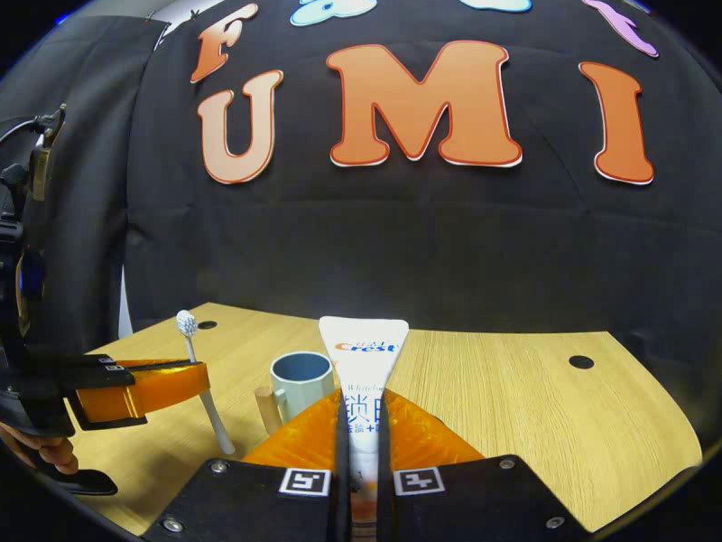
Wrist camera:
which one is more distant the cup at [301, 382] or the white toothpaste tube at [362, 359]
Looks like the cup.
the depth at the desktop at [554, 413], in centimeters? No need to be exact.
It's about 26 centimeters away.
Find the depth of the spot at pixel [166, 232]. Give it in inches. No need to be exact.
27 inches.
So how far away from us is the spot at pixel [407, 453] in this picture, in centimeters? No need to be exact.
It's roughly 8 centimeters from the lens.
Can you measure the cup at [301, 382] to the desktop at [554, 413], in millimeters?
About 315 millimeters apart.
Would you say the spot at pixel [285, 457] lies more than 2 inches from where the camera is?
Yes.
